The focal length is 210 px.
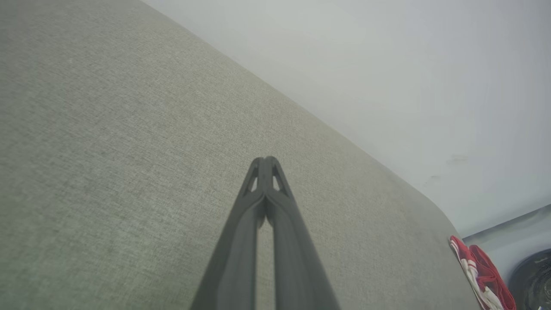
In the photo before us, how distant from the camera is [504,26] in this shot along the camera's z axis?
0.483 metres

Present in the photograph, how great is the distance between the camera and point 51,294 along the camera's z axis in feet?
0.336

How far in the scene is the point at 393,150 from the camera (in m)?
0.735

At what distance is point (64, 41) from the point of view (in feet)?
0.645

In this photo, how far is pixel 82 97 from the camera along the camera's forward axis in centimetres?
17.1

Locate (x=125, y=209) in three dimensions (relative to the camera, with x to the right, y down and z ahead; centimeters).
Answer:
(-10.5, 4.4, 14.3)

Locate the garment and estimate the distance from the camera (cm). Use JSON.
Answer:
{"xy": [479, 275], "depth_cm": 39.4}

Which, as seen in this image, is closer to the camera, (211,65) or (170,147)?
(170,147)

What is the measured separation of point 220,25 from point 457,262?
31.09 inches

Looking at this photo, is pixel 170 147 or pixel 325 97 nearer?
pixel 170 147

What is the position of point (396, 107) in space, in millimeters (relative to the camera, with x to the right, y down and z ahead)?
(374, -120, 642)

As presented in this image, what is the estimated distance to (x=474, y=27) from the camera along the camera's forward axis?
0.495 metres

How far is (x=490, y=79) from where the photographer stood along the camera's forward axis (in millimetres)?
561

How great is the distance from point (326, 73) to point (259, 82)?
0.905 ft

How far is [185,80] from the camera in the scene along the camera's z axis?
0.267 meters

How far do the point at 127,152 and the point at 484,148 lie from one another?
99.1 cm

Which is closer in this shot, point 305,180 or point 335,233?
point 335,233

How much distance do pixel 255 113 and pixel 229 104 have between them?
0.042m
